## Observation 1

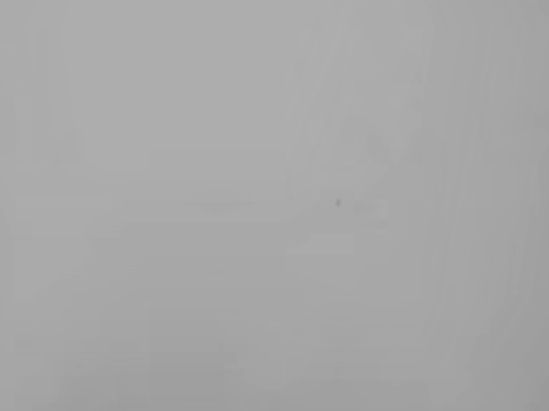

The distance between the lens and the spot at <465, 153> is 43.5 cm.
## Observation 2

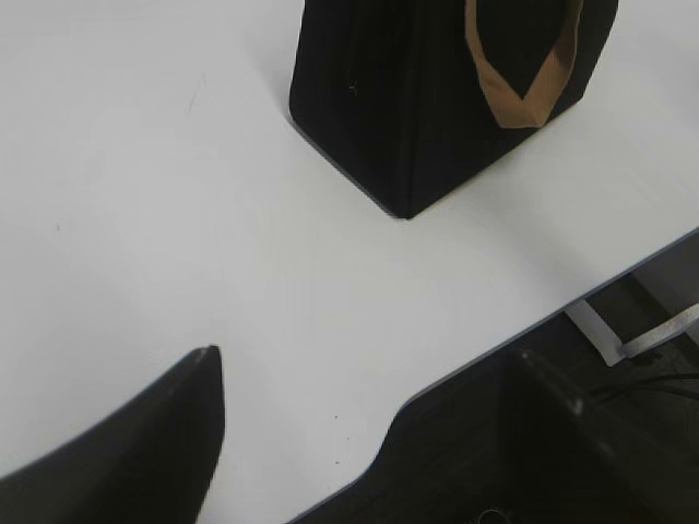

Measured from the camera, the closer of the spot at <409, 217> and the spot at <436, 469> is the spot at <409, 217>.
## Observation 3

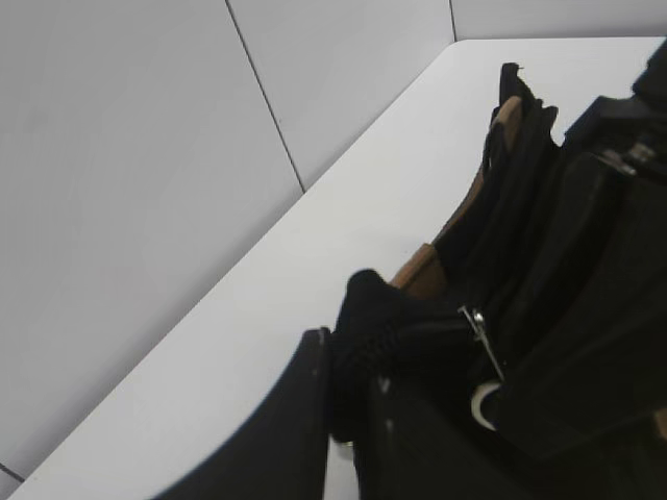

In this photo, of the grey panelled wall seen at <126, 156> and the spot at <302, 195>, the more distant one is the spot at <302, 195>.
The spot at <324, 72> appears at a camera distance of 61.9 cm.
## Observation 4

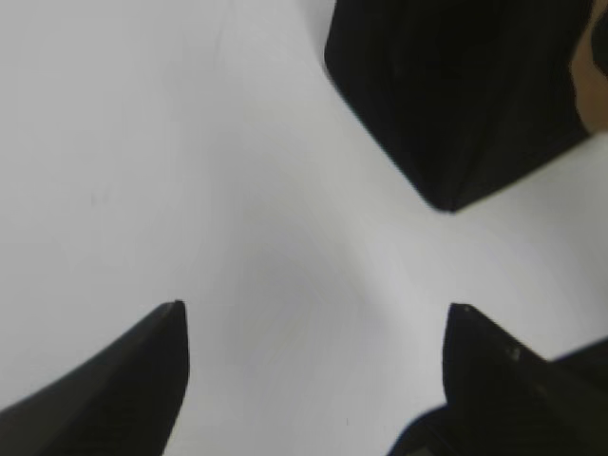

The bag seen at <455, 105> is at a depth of 34.9 cm.
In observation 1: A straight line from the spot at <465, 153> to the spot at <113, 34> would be 16.8 cm long.
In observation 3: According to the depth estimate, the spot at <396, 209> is 53.7 cm from the camera.
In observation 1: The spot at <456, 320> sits 37.3 cm from the camera.
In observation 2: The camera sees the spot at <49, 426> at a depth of 32.5 cm.
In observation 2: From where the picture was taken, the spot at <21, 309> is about 36.9 cm away.
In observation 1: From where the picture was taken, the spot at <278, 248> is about 39.2 cm away.
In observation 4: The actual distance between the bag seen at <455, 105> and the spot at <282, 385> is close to 23.8 cm.
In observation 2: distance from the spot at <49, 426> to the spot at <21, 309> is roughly 9.0 cm
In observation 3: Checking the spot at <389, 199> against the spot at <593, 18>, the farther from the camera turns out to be the spot at <593, 18>.
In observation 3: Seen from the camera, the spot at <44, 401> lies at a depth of 44.6 cm.
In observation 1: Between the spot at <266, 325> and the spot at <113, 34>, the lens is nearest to the spot at <266, 325>.
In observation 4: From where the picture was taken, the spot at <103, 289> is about 35.0 cm away.
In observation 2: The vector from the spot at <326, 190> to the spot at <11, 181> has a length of 25.1 cm.
